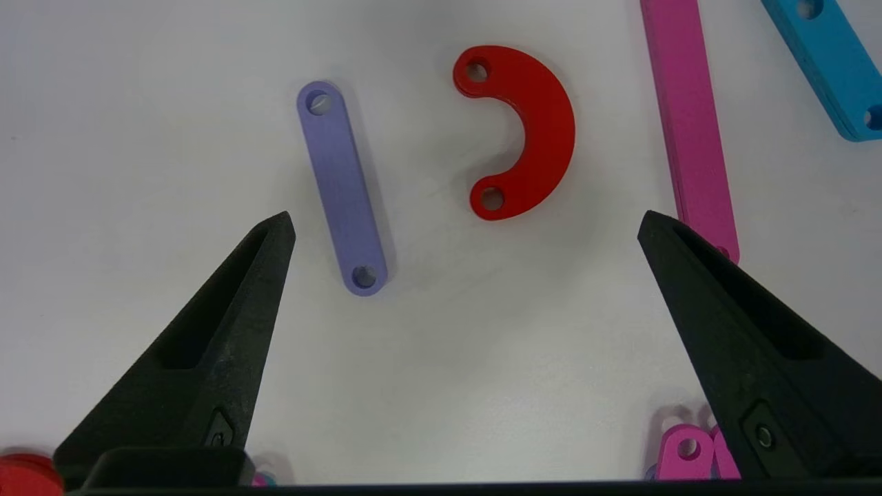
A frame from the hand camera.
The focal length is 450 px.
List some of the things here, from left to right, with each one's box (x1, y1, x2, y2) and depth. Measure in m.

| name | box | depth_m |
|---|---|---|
| purple plastic bar | [297, 81, 387, 296] | 0.177 |
| red curved plastic piece | [453, 45, 575, 220] | 0.175 |
| pink plastic piece | [642, 0, 739, 263] | 0.173 |
| pink plastic piece | [656, 424, 715, 480] | 0.178 |
| pink plastic piece | [710, 426, 741, 479] | 0.178 |

